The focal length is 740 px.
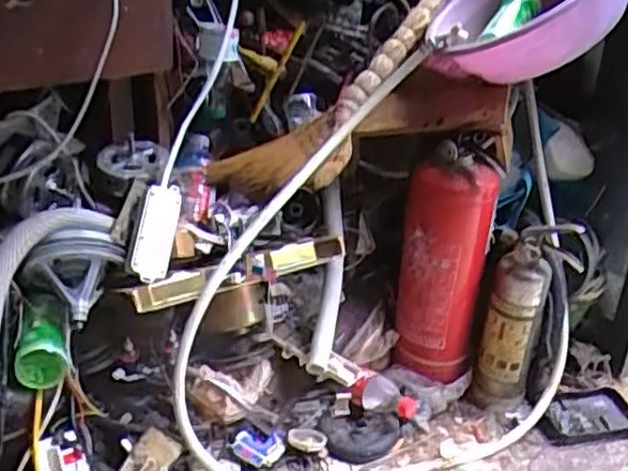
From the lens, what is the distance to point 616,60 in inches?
49.56

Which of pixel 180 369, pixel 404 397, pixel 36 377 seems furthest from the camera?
pixel 404 397

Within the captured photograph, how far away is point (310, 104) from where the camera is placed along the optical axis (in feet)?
4.52

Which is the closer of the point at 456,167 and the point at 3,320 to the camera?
the point at 3,320

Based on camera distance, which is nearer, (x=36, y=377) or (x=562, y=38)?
(x=36, y=377)

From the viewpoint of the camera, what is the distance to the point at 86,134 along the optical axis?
133.5cm

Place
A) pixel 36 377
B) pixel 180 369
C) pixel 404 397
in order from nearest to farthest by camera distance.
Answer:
pixel 36 377, pixel 180 369, pixel 404 397

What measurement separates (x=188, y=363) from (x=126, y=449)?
6.81 inches

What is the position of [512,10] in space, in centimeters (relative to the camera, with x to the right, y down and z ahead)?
(35.5, -40.2, 131.4)

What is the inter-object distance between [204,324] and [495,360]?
0.52 metres

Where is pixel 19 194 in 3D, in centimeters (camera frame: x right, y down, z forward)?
(-41.9, -5.9, 106.5)

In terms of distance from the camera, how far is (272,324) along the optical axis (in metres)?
1.23

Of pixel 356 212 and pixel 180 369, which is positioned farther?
pixel 356 212

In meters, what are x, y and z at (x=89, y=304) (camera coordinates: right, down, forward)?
(-0.320, 0.098, 1.065)

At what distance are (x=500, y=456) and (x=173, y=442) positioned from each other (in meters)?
0.54

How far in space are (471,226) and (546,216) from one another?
0.21 meters

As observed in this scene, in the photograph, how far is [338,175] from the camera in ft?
3.99

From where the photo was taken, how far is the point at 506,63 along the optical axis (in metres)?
1.20

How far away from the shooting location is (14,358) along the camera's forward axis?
1014mm

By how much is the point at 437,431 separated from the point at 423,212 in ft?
1.24

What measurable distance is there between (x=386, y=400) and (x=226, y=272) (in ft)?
1.24

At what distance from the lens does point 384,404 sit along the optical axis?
4.125 ft

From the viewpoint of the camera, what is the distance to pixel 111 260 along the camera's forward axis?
1076 mm
